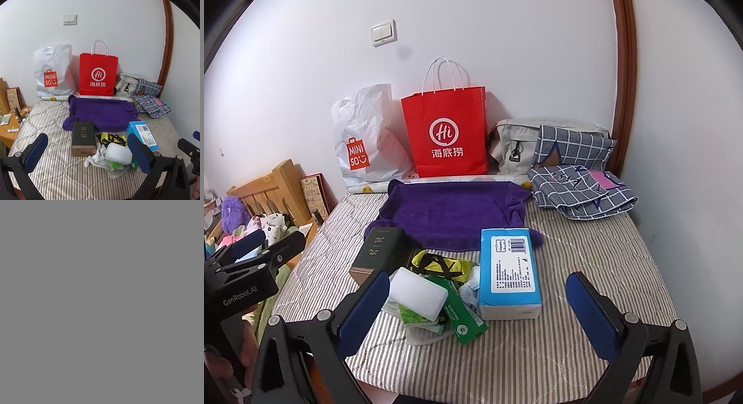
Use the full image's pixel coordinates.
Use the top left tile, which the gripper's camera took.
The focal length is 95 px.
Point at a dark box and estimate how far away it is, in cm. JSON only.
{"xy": [83, 137], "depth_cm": 29.8}
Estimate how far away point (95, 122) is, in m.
0.436
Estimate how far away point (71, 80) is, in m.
0.563
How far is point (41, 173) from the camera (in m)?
0.226
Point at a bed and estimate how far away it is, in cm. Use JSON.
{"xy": [52, 169], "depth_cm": 24.8}
